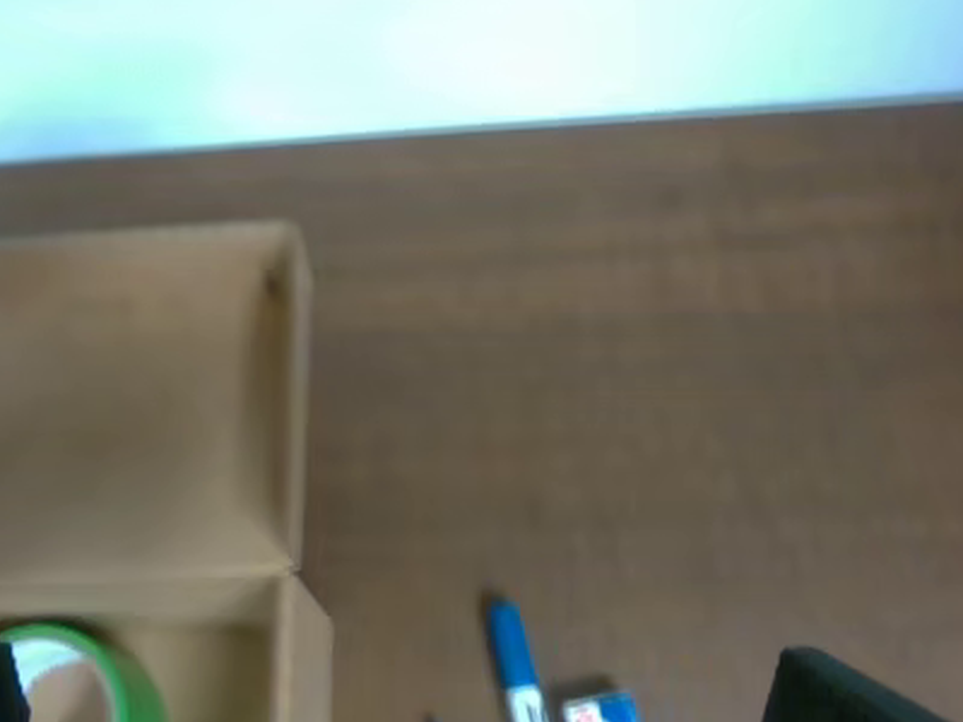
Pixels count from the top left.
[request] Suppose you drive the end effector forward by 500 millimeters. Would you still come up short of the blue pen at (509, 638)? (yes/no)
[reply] No
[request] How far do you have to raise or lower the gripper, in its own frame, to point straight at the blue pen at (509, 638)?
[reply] Down by 183 millimeters
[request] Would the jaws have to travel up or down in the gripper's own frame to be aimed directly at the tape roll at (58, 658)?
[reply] Down
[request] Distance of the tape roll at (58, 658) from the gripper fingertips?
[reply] 332 millimeters
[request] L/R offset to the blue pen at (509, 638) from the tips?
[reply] Right by 50 millimeters
